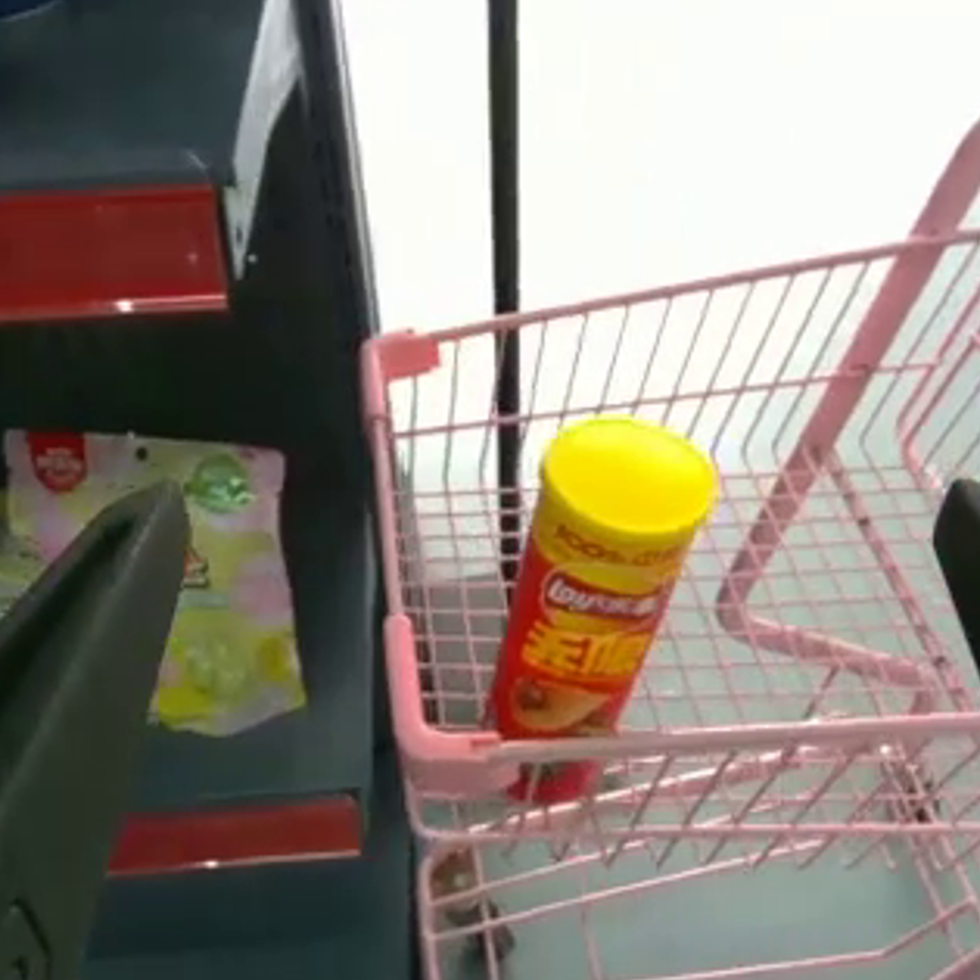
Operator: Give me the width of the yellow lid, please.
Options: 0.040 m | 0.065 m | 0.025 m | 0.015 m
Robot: 0.065 m
